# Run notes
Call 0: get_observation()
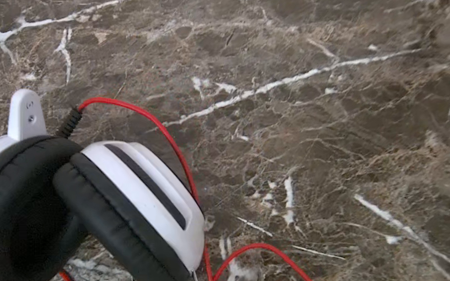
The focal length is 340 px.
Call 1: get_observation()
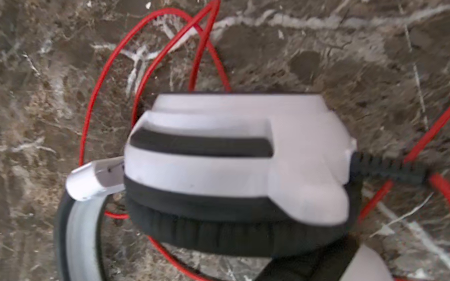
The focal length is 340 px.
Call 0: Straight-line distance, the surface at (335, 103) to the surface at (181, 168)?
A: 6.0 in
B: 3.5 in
A
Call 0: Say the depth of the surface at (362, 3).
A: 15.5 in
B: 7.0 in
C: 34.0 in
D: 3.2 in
A
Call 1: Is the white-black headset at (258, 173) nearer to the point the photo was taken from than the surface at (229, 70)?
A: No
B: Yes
B
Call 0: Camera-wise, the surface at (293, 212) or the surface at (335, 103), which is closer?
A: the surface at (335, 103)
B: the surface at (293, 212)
B
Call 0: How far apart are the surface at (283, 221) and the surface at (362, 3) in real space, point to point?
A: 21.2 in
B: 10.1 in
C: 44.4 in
B
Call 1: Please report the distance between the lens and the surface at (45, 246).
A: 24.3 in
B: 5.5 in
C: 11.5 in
C
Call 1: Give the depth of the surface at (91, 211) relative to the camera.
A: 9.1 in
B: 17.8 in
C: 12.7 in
A
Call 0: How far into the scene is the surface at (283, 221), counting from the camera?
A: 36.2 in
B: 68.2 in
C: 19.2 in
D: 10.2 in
D
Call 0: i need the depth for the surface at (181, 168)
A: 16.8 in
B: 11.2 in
B
